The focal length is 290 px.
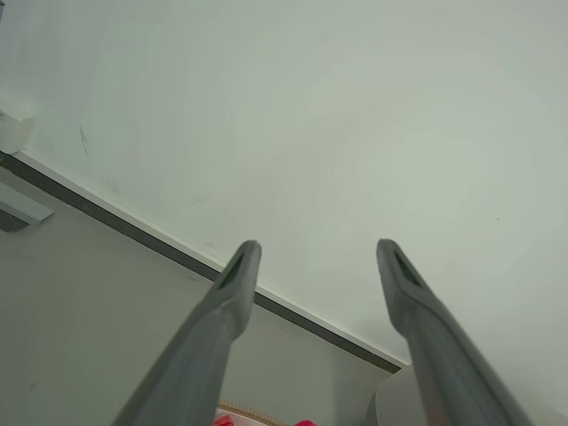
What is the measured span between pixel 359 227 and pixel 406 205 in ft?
0.398

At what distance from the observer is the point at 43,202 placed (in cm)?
66.8

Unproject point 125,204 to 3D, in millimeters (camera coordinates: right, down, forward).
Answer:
(-370, -19, 707)

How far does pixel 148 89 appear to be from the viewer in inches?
23.14

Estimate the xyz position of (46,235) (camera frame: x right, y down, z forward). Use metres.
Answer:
(-0.490, 0.048, 0.622)

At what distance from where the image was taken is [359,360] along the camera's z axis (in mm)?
885

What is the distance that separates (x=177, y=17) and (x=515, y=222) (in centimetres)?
85.2

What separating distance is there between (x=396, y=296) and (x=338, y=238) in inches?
25.24

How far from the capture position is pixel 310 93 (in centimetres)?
56.6

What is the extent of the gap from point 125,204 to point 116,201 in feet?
0.062

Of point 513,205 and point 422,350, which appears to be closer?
point 422,350

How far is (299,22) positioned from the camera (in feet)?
1.692

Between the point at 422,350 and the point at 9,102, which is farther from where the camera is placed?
the point at 9,102

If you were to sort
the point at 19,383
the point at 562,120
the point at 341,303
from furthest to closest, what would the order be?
the point at 341,303, the point at 562,120, the point at 19,383

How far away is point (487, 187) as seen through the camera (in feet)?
2.036

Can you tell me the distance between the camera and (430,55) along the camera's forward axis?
51.6 centimetres

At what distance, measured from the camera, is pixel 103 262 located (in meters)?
0.658

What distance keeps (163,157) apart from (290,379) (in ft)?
1.979

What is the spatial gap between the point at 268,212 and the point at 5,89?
1.924 ft

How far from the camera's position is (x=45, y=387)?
441 mm

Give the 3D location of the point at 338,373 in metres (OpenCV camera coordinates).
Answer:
(0.157, 0.466, 0.798)

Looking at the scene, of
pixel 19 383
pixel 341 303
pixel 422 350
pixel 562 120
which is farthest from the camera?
pixel 341 303

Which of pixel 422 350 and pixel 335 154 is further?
pixel 335 154
